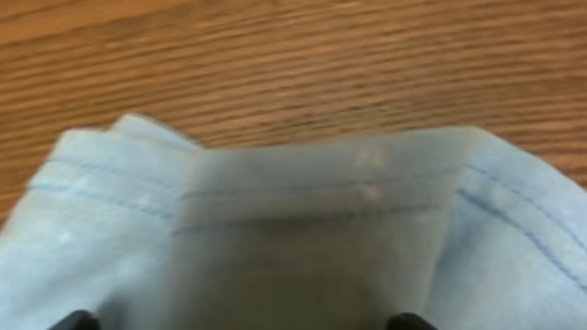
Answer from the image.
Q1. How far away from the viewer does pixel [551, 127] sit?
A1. I'd say 124 mm.

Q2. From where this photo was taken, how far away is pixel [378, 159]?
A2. I'd estimate 114 mm.

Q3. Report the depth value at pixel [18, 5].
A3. It's 135 mm away.

